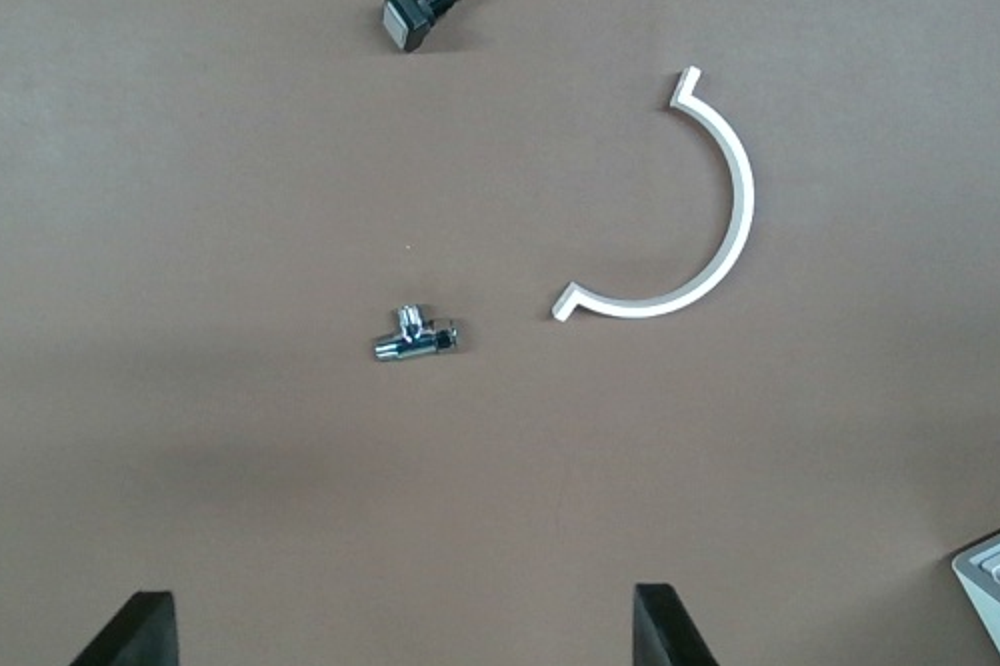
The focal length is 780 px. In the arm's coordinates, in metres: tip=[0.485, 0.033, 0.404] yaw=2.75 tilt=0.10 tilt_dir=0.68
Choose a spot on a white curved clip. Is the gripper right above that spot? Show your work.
White curved clip: at (685, 103)
Where the gripper would land: (471, 298)
Offset right in the picture ≈ 0.149 m
Offset up in the picture ≈ 0.135 m
Picture right, in the arm's axes = (cos(yaw), sin(yaw)) = (cos(2.75), sin(2.75)) = (-0.924, 0.382)
Picture up, in the arm's axes = (-sin(yaw), cos(yaw)) = (-0.382, -0.924)
Move = offset right * picture right + offset up * picture up = 0.149 * (-0.924, 0.382) + 0.135 * (-0.382, -0.924) = (-0.189, -0.068) m
Goal = tip + move = (0.485, 0.033) + (-0.189, -0.068) = (0.296, -0.035) m
Length of the move = sqrt((-0.189)^2 + (-0.068)^2) = 0.201 m
Lined up (within 0.02 m)? 0.201 >= 0.02, so no
